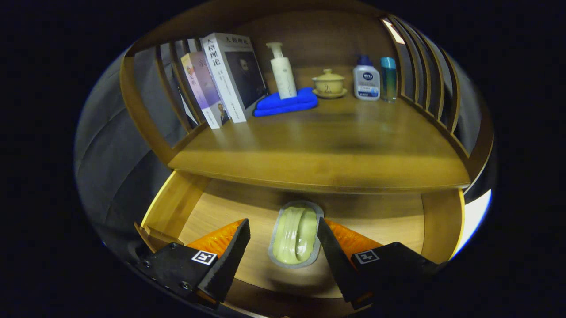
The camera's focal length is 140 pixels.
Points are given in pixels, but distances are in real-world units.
dist the spot at pixel (201, 226) to the spot at pixel (327, 92)?
=> The distance is about 17.6 inches.
dist the spot at pixel (280, 100) to the spot at pixel (403, 179)?
=> The distance is about 10.7 inches.
dist the spot at pixel (270, 182) to the spot at pixel (380, 153)?
=> The distance is about 5.2 inches.
Please verify whether the lens is less than 2.9 inches from the spot at pixel (403, 179). Return a boolean.
=> False
What distance separates the spot at pixel (280, 100) from the camera?
=> Somewhere near 10.8 inches.
